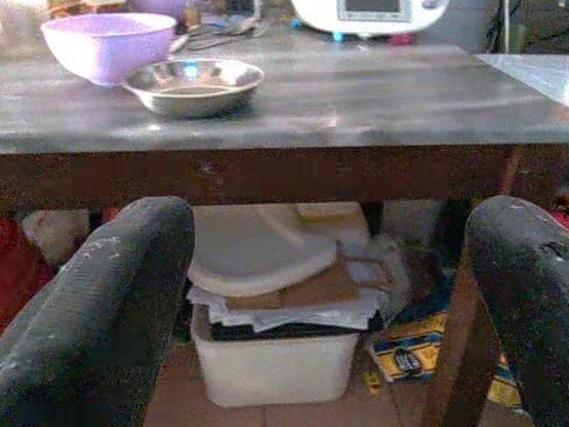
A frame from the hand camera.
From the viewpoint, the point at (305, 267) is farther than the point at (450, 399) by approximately 0.242 metres.
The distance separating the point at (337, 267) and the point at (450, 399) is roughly 0.354 metres.
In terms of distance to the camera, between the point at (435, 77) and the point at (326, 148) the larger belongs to the point at (435, 77).
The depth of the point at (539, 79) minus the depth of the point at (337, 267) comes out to -0.369 metres.
